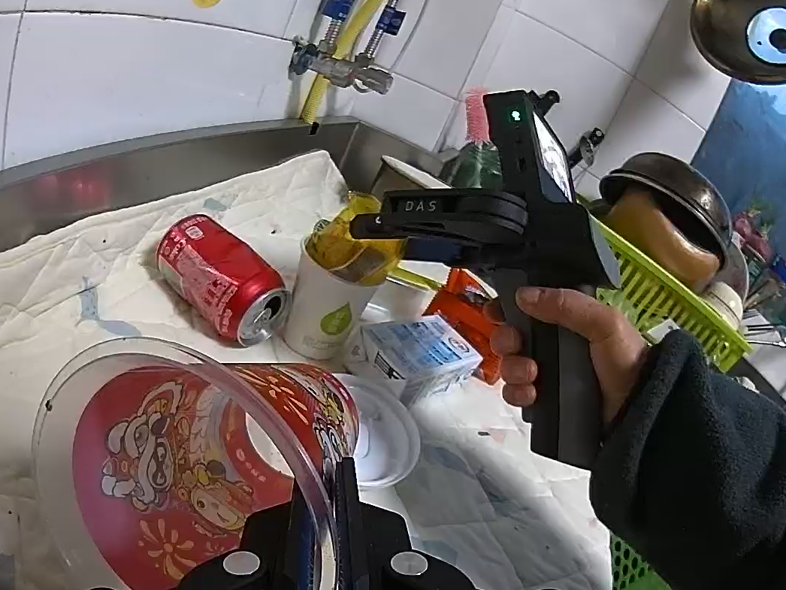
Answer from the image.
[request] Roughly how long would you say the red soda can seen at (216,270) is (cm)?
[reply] 12.0 cm
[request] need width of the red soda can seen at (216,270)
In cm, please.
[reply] 6.2 cm
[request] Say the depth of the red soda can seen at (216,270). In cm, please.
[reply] 33.3 cm
